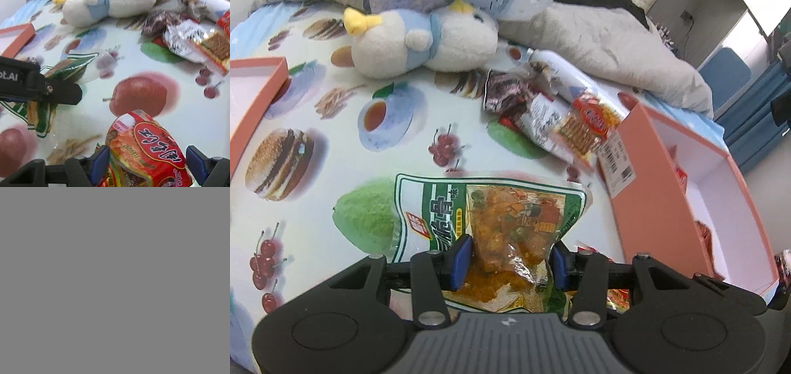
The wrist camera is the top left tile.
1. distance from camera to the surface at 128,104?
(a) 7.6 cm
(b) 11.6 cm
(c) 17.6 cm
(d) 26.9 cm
d
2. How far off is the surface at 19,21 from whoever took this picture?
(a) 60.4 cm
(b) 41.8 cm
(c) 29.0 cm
a
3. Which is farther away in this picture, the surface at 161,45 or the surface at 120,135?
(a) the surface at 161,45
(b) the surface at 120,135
a
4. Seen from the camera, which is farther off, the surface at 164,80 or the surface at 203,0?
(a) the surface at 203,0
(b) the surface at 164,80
a
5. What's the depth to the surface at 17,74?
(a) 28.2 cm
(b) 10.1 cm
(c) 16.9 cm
b
